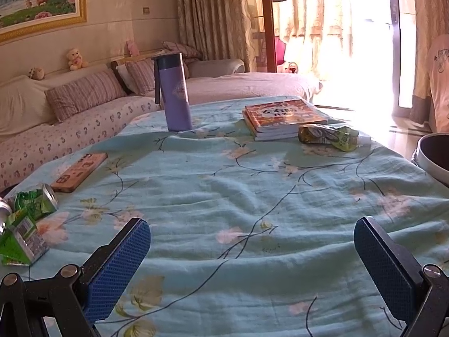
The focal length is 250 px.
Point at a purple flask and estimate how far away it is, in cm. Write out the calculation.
Position in the image: (175, 94)
Endpoints: (154, 95), (187, 90)
Size in pixels = √((187 - 154)² + (95 - 90)²) = 33 px
Actual size ≈ 7.7 cm
Depth = focal length × actual size / size in pixels = 250 × 7.7 / 33 = 58.3 cm
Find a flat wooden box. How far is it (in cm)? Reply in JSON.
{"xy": [78, 171], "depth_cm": 43.7}
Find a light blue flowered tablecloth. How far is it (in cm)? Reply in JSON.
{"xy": [261, 205], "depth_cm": 31.8}
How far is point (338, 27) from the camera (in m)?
3.214
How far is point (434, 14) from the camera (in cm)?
144.6
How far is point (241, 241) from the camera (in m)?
0.259
